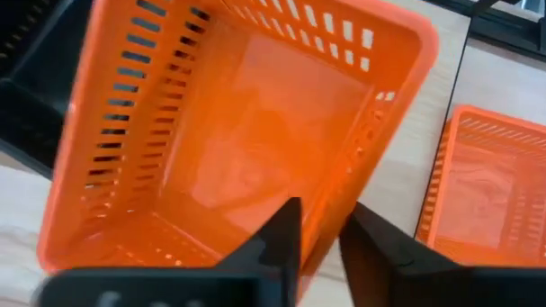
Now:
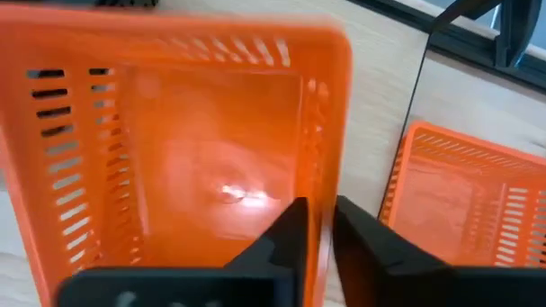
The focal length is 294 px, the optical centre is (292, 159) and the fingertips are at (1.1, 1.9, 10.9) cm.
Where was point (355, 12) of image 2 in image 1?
out of view
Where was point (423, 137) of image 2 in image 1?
[468, 121]
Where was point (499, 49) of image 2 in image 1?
[544, 32]
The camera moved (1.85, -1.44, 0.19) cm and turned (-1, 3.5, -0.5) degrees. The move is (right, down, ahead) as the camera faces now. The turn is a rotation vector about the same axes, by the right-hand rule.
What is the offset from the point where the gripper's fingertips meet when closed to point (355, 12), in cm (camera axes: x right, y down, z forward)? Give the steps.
In image 1: out of view, so can't triangulate
Estimated depth ≈ 23.0 cm
Right of the camera = (x - centre x) · depth / focal length = (355 - 292) · 23.0 / 294 = 4.9 cm
Down from the camera = (y - centre y) · depth / focal length = (12 - 159) · 23.0 / 294 = -11.5 cm
Offset = (right, down, depth) - fingertips = (4.9, -11.5, 23.0) - (1.1, 1.9, 10.9) = (3.8, -13.4, 12.1) cm
Between the fingers? no
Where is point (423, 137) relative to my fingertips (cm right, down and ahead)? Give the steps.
In image 1: (468, 121)
Lens distortion: small, but the shift is too small to rely on once the turn is undone
Estimated depth ≈ 22.6 cm
Right of the camera = (x - centre x) · depth / focal length = (423 - 292) · 22.6 / 294 = 10.1 cm
Down from the camera = (y - centre y) · depth / focal length = (137 - 159) · 22.6 / 294 = -1.7 cm
Offset = (right, down, depth) - fingertips = (10.1, -1.7, 22.6) - (1.1, 1.9, 10.9) = (9.0, -3.6, 11.7) cm
Between the fingers? no
